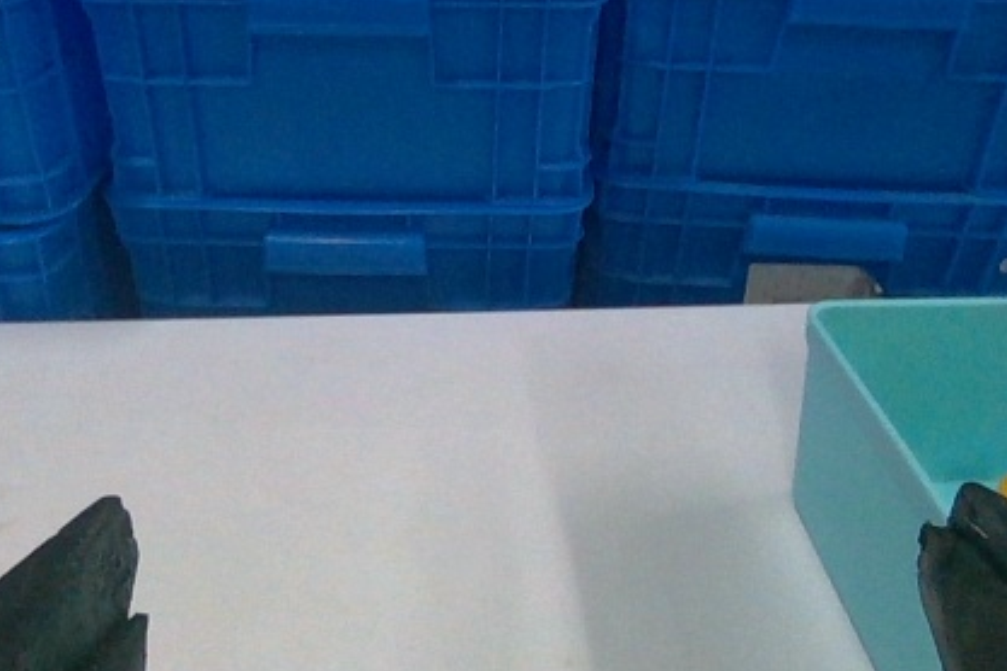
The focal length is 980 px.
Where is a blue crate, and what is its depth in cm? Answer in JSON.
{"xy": [404, 71], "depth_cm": 57.0}
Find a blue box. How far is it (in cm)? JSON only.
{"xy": [807, 66], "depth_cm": 60.5}
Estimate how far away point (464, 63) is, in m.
0.569
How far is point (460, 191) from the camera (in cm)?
61.5
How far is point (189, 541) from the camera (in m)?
0.434
